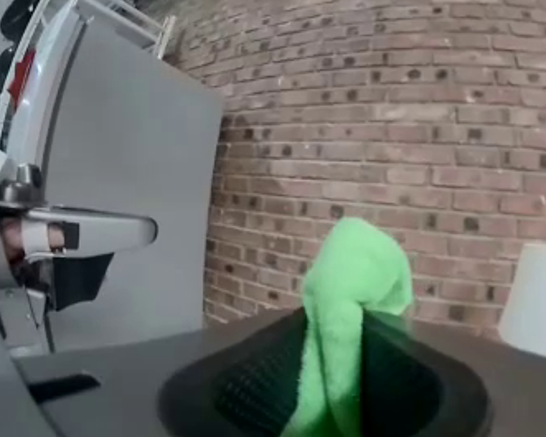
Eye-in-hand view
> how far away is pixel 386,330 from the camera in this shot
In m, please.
Roughly 0.084 m.
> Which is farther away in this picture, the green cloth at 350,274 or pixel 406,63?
Pixel 406,63.
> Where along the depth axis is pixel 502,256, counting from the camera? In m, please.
Roughly 0.457 m.
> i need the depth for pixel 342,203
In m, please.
Roughly 0.679 m.
